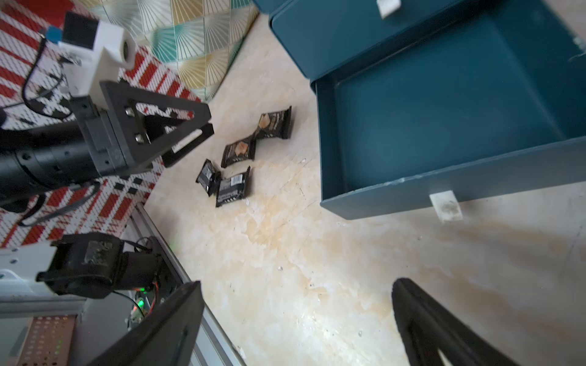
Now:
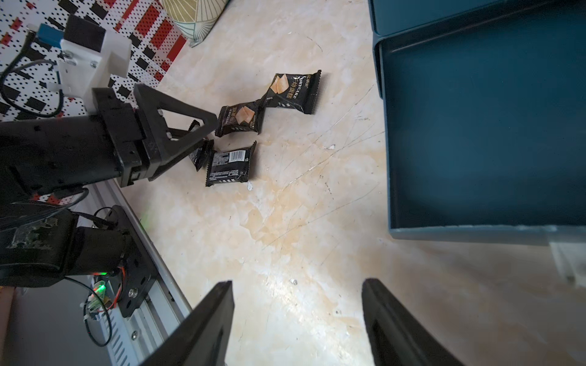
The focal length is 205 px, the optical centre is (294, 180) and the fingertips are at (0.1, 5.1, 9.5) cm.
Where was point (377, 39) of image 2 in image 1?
[310, 81]
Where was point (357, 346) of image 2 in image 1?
[326, 309]
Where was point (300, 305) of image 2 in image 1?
[285, 285]
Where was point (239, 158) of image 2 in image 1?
[238, 181]
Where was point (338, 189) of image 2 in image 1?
[308, 191]
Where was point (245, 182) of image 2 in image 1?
[244, 199]
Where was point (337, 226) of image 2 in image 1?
[309, 219]
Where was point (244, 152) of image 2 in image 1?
[241, 176]
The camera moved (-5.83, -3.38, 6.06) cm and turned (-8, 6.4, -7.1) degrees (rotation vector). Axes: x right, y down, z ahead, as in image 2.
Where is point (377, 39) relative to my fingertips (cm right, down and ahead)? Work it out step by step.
In image 1: (310, 81)
Lens distortion: small
Without the rotation = (310, 81) rotated by (8, -6.4, 7.1) degrees = (302, 45)
Shift in x = 302 − 377 = -75 px
Pixels from centre = 302 − 294 = 8 px
Depth = (focal length × move right − pixels from centre × move ahead) ÷ shift = (205 × (-5.83) − 8 × 6.06) ÷ (-75) = (-1195.15 − 48.48) ÷ (-75) = -1243.63 ÷ (-75) = 16.6 cm
Right of the camera ≈ 6.7 cm
Down from the camera ≈ -10.6 cm
From the fingertips = (right, down, depth) − fingertips = (6.7, -10.6, 16.6) − (0.1, 5.1, 9.5) = (6.6, -15.7, 7.1) cm
Between the fingers? no
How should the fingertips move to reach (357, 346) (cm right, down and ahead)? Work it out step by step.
In image 1: (326, 309)
Lens distortion: small
Without the rotation = (326, 309) rotated by (8, -6.4, 7.1) degrees = (288, 273)
Shift in y = 273 − 346 = -73 px
Pixels from centre = 273 − 180 = 93 px
Depth = (focal length × move down − pixels from centre × move ahead) ÷ shift = (205 × (-3.38) − 93 × 6.06) ÷ (-73) = (-692.9 − 563.58) ÷ (-73) = -1256.48 ÷ (-73) = 17.2 cm
Right of the camera ≈ 5.3 cm
Down from the camera ≈ 13.0 cm
From the fingertips = (right, down, depth) − fingertips = (5.3, 13.0, 17.2) − (0.1, 5.1, 9.5) = (5.2, 7.9, 7.7) cm
Between the fingers? no
